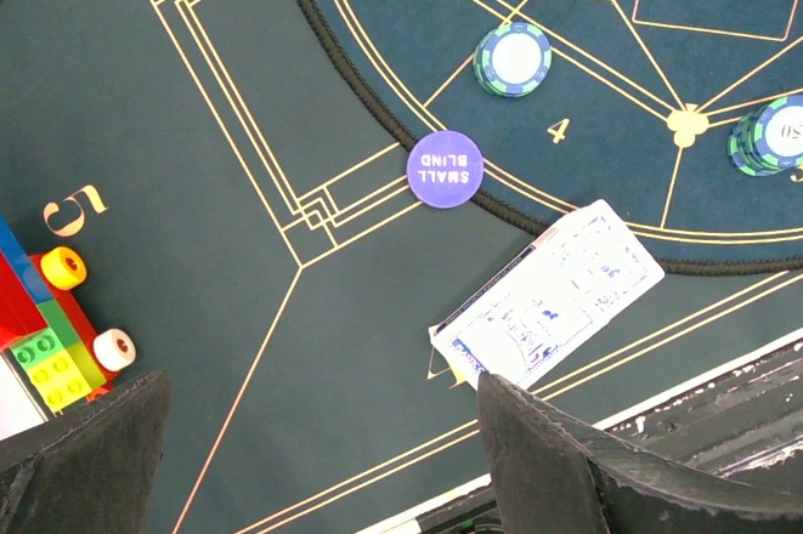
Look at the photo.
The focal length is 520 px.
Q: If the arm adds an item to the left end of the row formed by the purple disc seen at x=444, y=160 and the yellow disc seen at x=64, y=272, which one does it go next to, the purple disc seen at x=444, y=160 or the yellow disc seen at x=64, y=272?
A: The yellow disc.
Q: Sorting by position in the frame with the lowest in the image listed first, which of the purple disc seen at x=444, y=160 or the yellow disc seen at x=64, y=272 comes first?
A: The yellow disc.
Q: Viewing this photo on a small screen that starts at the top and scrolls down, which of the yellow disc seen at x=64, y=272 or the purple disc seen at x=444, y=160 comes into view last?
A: The yellow disc.
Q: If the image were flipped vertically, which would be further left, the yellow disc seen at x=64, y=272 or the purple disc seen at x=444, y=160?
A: The yellow disc.
